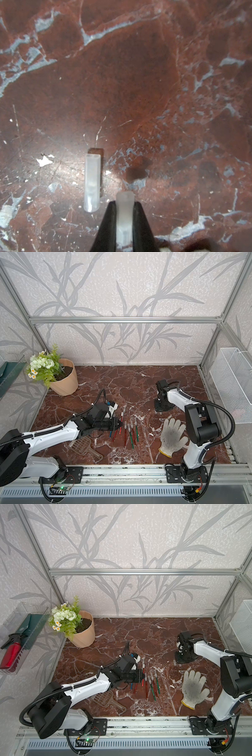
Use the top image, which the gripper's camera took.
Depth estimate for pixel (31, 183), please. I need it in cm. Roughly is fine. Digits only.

12

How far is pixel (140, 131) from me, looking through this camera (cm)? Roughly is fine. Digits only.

10

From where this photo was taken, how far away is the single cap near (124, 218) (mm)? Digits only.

93

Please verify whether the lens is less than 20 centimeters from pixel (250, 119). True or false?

True

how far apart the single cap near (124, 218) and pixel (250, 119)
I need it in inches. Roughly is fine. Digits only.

4

